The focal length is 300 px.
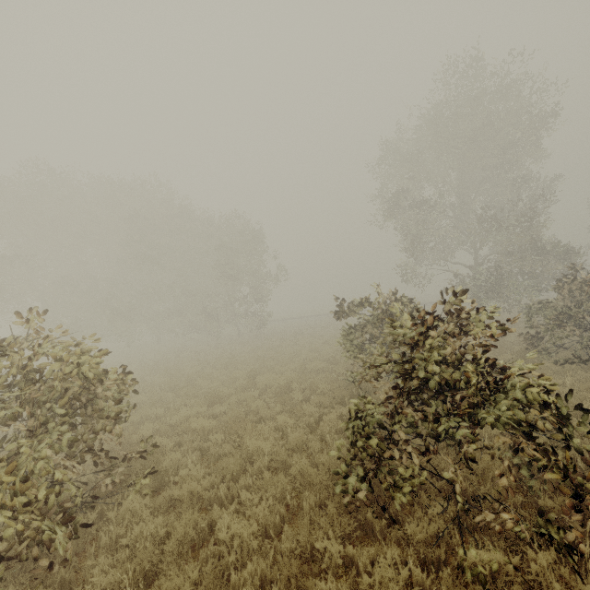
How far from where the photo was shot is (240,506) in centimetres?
522

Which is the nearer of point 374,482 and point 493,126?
point 374,482

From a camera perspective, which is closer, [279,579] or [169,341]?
[279,579]

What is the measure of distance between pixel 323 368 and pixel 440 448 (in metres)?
7.42

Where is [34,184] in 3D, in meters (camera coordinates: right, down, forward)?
(-21.52, -9.10, 24.38)

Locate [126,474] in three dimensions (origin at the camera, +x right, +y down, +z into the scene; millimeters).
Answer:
(-3322, 3540, 5824)

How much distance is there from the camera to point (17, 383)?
497 cm

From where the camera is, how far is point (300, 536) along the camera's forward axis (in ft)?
13.3

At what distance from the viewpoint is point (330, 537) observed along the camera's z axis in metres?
4.26

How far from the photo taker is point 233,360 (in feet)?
55.0

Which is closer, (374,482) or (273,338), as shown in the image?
(374,482)

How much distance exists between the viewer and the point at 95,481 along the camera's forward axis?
6.71 m

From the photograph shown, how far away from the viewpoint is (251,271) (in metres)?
25.7

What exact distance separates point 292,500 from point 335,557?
4.91ft

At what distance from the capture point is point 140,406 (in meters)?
11.4

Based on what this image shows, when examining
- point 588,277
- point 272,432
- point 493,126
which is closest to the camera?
point 272,432

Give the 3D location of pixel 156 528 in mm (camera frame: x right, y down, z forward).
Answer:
(-2113, 3559, 4492)

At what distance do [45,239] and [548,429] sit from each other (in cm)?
3373

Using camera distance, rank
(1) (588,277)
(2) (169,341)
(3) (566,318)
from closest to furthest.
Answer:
(1) (588,277) < (3) (566,318) < (2) (169,341)

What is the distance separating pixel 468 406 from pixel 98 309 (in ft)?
94.1

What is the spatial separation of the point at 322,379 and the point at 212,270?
1738 centimetres

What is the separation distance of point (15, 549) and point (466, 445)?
6.46 meters

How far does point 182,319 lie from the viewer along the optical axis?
27.6 metres
